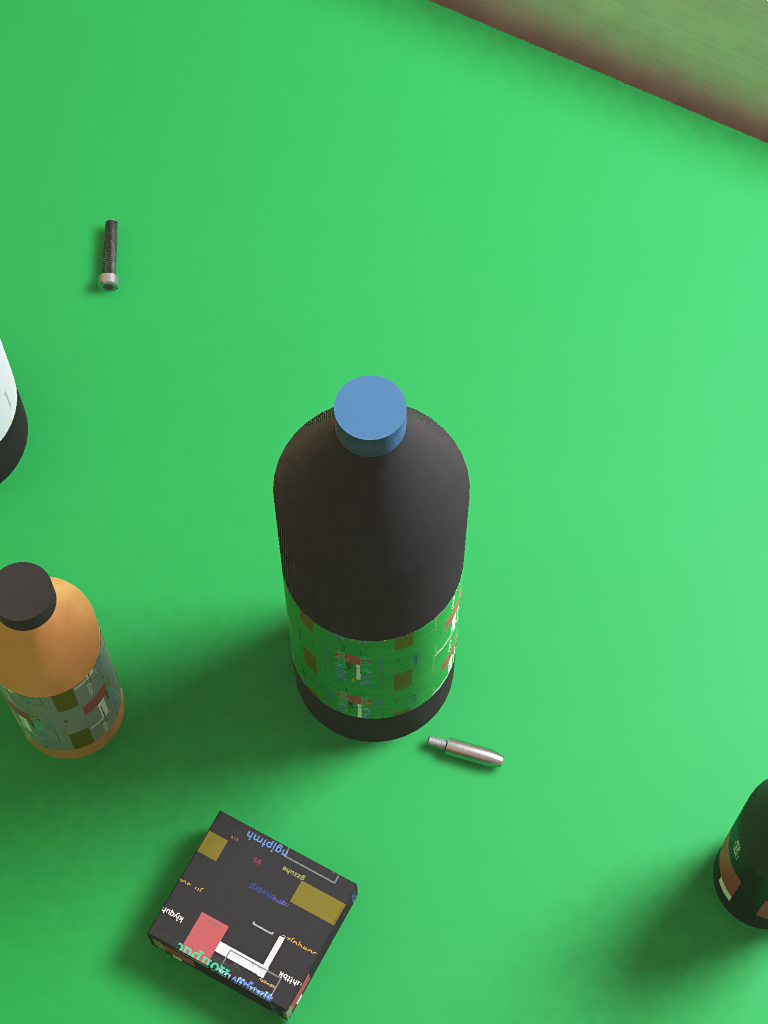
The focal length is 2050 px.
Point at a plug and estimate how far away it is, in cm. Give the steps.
Location: (467, 751)
Opposite edges: (427, 740), (501, 761)
Size in pixels = √((501 - 427)² + (761 - 740)²) = 77 px
Physical size ≈ 4.1 cm
Depth = focal length · physical size / size in pixels = 2050 · 4.1 / 77 = 109.2 cm
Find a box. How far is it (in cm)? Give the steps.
Location: (253, 914)
Opposite edges: (182, 874), (324, 953)
Size in pixels = √((324 - 182)² + (953 - 874)²) = 162 px
Physical size ≈ 8.4 cm
Depth = focal length · physical size / size in pixels = 2050 · 8.4 / 162 = 106.3 cm
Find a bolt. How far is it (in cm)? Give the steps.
Location: (109, 258)
Opposite edges: (108, 220), (108, 291)
Size in pixels = 291 - 220 = 71 px
Physical size ≈ 4.5 cm
Depth = focal length · physical size / size in pixels = 2050 · 4.5 / 71 = 129.9 cm
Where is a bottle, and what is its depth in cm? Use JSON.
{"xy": [55, 664], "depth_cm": 99.2}
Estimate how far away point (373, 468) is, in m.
0.860
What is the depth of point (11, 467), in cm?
117.1
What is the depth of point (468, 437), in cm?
118.4
